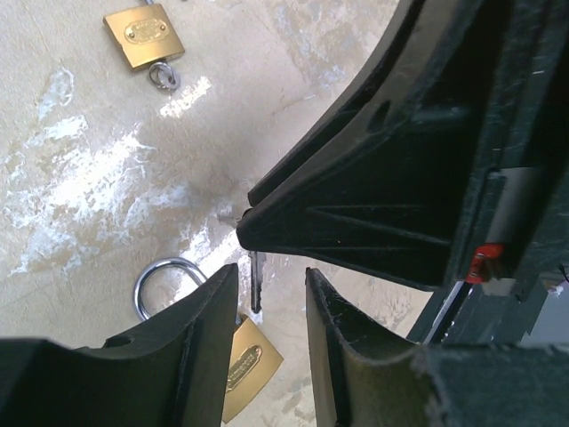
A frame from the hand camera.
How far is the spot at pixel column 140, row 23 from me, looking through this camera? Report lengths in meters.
Roughly 0.204 m.
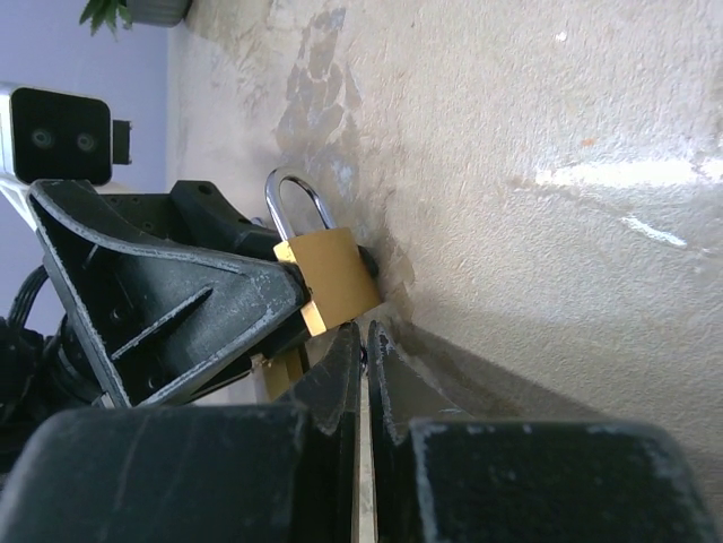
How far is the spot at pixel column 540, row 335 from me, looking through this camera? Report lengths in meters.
Roughly 0.110 m.
